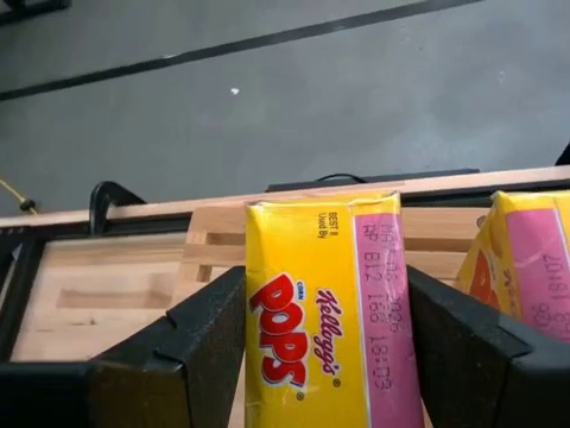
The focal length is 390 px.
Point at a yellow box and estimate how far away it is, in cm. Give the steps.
Position in the image: (333, 378)
Edge pixels: (247, 310), (407, 310)
Size in pixels = 407 - 247 = 160 px
Real size ~ 3.8 cm
Depth = focal length * real size / size in pixels = 390 * 3.8 / 160 = 9.3 cm
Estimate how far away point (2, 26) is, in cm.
268.3
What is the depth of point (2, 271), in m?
0.53
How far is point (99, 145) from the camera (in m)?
1.88
